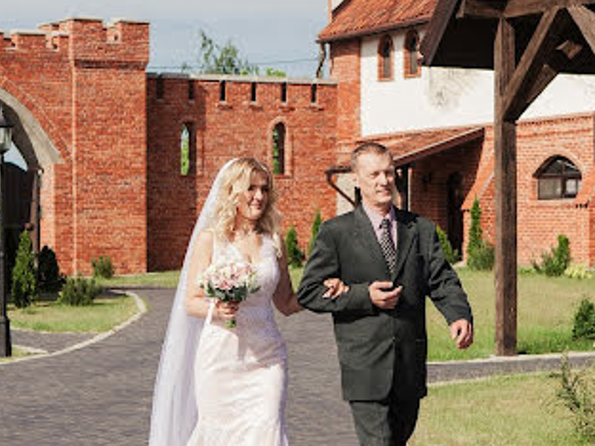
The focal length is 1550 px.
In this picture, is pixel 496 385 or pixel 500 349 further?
pixel 500 349

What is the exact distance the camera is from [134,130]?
4095 centimetres

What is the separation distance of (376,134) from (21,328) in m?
22.5

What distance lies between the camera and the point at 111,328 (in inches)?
885

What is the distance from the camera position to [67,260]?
39790 mm

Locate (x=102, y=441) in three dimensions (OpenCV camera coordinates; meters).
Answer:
(-1.42, 1.59, 11.39)

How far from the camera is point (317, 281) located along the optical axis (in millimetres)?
7040

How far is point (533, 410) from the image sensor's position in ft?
39.4

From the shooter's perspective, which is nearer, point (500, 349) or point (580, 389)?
point (580, 389)

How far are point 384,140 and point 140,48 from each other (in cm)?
746

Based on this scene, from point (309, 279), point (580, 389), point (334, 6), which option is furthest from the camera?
point (334, 6)

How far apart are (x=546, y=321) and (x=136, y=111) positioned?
2102cm

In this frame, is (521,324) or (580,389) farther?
(521,324)

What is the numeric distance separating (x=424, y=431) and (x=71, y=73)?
29.9 m

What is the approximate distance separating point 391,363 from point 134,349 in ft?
40.8

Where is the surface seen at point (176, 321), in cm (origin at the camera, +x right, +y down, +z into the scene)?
(-59, 48, 759)

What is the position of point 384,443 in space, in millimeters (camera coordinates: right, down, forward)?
(385, 976, 6883)

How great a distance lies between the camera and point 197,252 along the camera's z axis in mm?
7297

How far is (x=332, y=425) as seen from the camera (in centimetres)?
1200

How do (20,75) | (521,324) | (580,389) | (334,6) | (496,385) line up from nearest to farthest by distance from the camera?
(580,389), (496,385), (521,324), (20,75), (334,6)

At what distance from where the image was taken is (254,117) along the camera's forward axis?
44166 mm

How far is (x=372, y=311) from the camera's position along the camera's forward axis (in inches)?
275

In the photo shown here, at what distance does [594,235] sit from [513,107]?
17358mm
